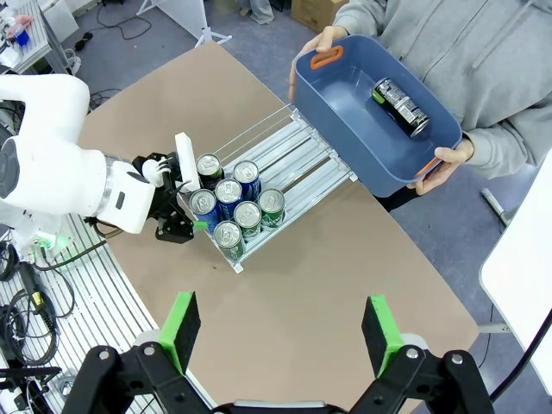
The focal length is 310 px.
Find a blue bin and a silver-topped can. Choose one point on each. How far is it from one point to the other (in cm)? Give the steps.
Blue bin: pixel (336, 79), depth: about 61.8 cm
Silver-topped can: pixel (247, 211), depth: about 57.8 cm
Difference in the image plane: about 34.0 cm
Depth difference = 61.8 - 57.8 = 4.0 cm
Straight-line distance = sqrt(difference in the image plane^2 + depth difference^2) = sqrt(34.0^2 + 4.0^2) = 34.2 cm
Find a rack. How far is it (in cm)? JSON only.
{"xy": [297, 164], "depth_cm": 76.4}
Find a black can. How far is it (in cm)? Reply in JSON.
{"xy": [398, 103], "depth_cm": 54.1}
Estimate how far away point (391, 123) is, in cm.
59.9
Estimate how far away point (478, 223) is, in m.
1.710
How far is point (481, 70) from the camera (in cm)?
43.8
